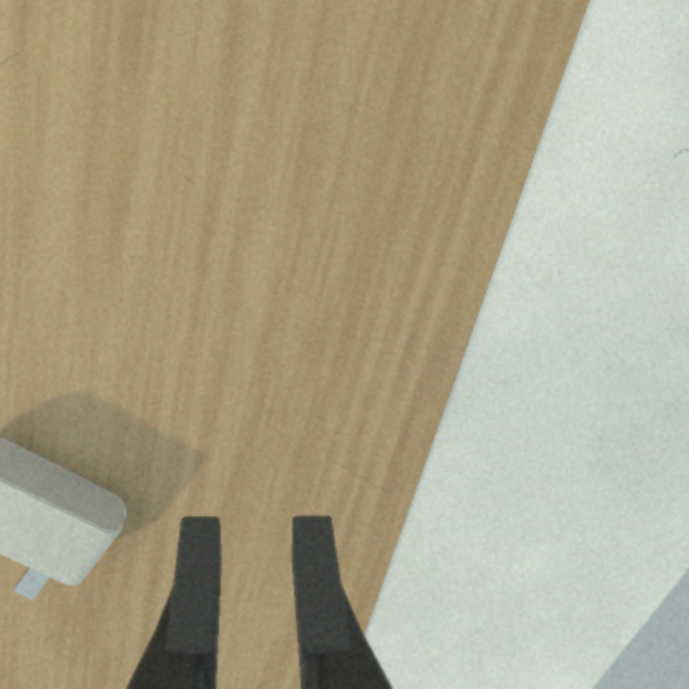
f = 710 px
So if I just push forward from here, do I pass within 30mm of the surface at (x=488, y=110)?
No

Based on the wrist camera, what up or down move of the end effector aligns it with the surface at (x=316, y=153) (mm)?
41mm up in the tool frame.

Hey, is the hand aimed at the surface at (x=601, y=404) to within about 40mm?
No

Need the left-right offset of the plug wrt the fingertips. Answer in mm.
That's 59mm to the left.

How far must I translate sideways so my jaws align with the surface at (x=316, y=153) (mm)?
It's 14mm to the right.

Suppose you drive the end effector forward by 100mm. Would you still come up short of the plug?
No

